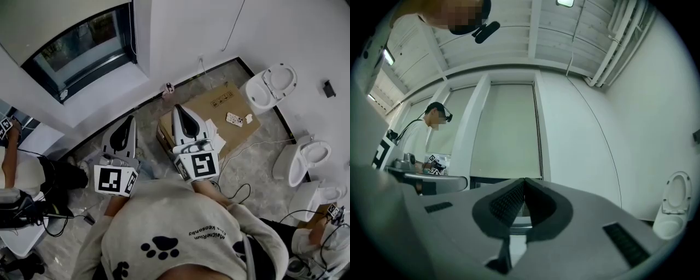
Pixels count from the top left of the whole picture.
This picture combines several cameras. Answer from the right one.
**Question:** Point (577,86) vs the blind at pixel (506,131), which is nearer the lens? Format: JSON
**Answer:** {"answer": "blind at pixel (506,131)"}

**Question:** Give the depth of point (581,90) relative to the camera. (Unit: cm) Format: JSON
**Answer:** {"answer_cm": 106.2}

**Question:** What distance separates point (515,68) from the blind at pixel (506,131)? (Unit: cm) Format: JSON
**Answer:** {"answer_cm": 114.8}

